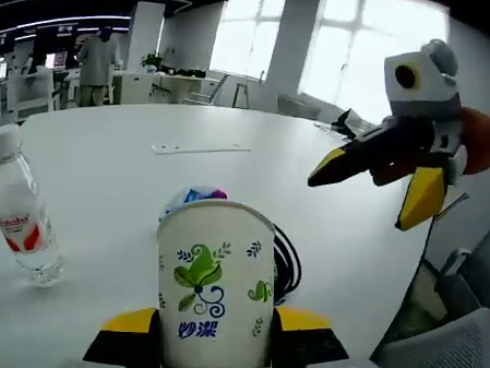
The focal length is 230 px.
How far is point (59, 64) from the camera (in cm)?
207.6
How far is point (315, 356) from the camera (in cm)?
6.4
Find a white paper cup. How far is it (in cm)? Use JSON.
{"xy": [215, 242], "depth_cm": 10.4}
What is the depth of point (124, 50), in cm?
436.9
